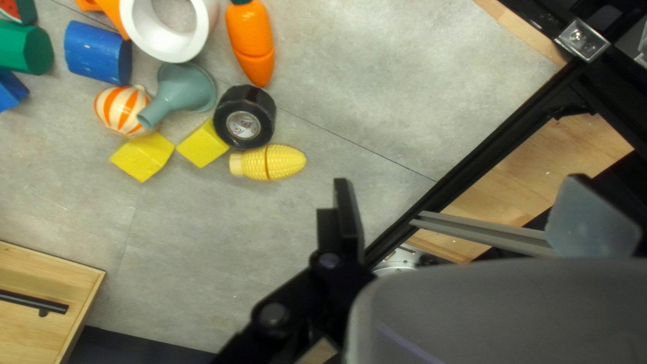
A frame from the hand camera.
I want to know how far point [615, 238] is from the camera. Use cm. ~12.0 centimetres
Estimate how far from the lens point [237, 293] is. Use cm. ~59.8 centimetres
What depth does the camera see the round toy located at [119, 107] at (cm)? ~30.8 centimetres
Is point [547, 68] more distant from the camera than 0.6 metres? nope
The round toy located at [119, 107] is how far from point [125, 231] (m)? ~0.244 metres
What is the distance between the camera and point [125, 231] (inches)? ~19.4 inches
